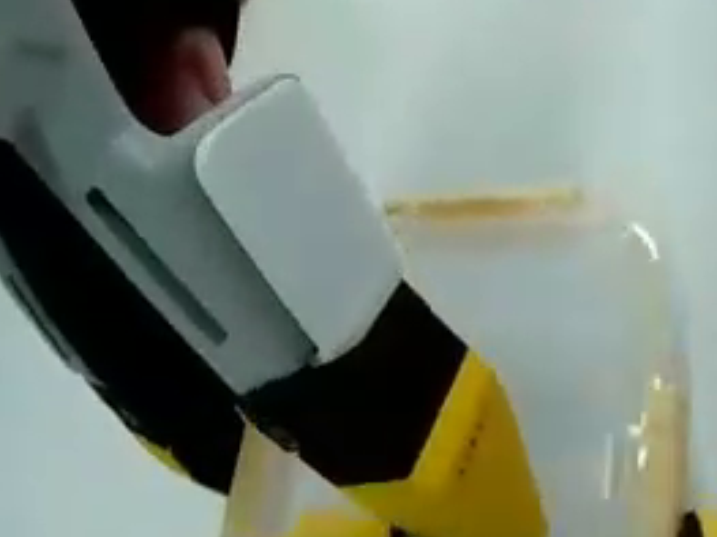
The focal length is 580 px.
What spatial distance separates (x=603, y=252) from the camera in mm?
216

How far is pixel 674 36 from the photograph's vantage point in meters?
0.26

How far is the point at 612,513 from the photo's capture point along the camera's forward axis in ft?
0.54

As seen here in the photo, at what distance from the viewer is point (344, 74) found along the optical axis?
0.38 meters

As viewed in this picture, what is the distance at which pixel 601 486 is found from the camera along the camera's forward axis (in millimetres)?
173

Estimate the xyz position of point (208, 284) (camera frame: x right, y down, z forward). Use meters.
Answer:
(-0.019, 0.002, 0.070)

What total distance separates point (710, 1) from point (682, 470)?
0.855 ft

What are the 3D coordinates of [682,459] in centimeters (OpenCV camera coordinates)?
(10.3, 6.6, 16.2)

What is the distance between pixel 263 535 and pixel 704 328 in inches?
7.68

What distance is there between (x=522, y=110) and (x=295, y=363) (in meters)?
0.24

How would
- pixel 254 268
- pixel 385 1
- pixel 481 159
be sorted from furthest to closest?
1. pixel 385 1
2. pixel 481 159
3. pixel 254 268

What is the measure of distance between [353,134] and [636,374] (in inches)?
8.47

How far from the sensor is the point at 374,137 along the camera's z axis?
323 millimetres

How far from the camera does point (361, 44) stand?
1.276 ft

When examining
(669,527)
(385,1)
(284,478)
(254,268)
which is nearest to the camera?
(254,268)

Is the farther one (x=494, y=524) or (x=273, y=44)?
(x=273, y=44)

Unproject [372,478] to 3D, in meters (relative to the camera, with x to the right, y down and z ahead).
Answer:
(0.001, 0.032, 0.084)

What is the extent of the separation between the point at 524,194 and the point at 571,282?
5.2 cm

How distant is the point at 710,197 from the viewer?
0.666ft

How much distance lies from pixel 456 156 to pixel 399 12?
0.561 ft

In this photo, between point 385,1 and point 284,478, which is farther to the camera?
point 385,1

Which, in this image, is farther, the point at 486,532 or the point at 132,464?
the point at 132,464

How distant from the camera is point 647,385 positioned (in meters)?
0.18
